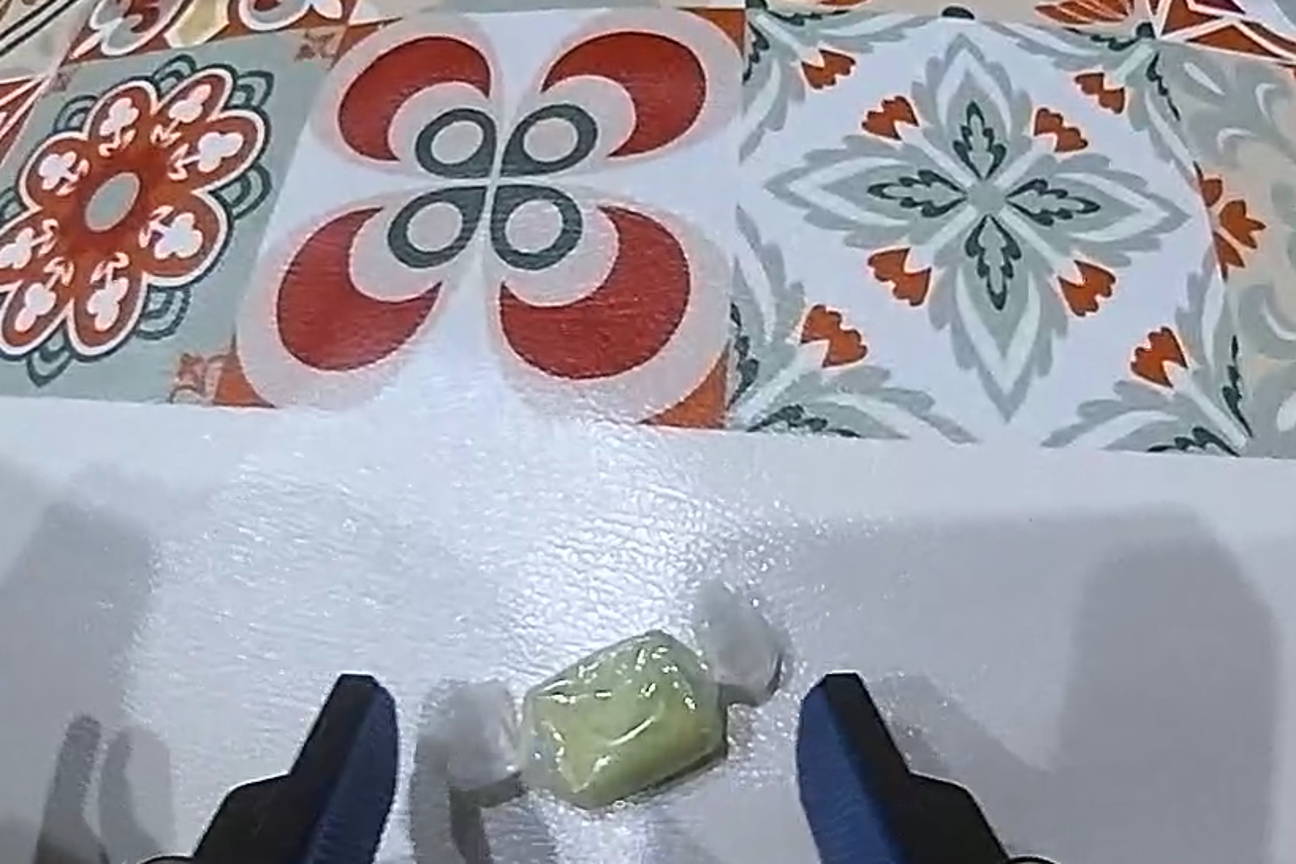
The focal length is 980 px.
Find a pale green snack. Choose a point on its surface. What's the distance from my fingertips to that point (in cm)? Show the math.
Where the fingertips would meet: pixel (605, 704), depth ≈ 12.9 cm
Pale green snack: pixel (613, 727), depth ≈ 12.9 cm
Ahead = object depth − fingertip depth = 12.9 − 12.9 = 0.0 cm
Right of the fingertips ≈ 0.1 cm
Down from the fingertips ≈ 0.3 cm
Total distance = √(ahead² + right² + down²) = √(0.0² + 0.1² + 0.3²) = 0.3 cm
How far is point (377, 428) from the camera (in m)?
0.163
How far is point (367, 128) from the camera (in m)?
0.193
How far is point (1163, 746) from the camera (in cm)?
12.3
